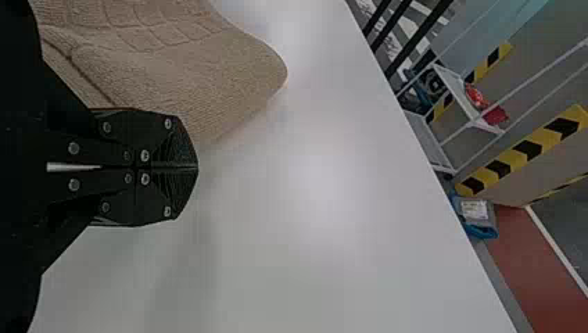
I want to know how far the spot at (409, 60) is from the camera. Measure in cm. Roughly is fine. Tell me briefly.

The spot at (409, 60) sits about 319 cm away.

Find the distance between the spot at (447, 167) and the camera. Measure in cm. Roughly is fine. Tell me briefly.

It's 204 cm away.

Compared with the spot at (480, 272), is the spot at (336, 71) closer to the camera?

No

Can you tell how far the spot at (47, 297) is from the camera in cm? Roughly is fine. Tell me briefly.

The depth is 16 cm.

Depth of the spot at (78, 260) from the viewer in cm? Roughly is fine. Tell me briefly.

Estimated at 17 cm.

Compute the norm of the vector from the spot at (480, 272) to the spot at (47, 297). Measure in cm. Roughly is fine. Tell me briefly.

About 37 cm.

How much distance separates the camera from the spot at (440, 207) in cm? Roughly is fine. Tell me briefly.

Around 36 cm.

